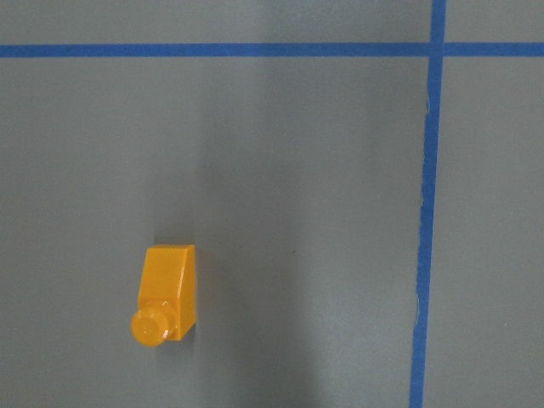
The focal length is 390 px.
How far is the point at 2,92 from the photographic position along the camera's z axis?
0.320 metres

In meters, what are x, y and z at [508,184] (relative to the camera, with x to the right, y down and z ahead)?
(0.176, -0.014, 0.293)

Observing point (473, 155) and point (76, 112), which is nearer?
point (473, 155)

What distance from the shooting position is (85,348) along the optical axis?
32.9 cm

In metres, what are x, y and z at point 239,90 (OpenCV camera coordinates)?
(-0.026, -0.087, 0.304)

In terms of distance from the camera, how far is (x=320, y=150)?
0.303 metres

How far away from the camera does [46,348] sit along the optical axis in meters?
0.332

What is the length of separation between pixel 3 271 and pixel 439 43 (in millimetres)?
393

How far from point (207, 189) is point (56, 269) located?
0.145 m

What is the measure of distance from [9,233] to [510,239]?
400 mm

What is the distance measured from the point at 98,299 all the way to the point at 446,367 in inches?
11.21

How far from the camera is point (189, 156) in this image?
0.311m

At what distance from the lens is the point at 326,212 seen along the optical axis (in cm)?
30.5

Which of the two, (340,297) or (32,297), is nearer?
(340,297)

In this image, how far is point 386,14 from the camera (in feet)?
0.957

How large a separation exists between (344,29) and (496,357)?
0.907 ft

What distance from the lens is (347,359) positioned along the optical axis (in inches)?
12.28

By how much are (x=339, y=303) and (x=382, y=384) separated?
73 mm

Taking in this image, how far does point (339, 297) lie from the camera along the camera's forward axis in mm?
309

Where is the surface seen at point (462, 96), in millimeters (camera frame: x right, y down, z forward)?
(141, -79, 291)
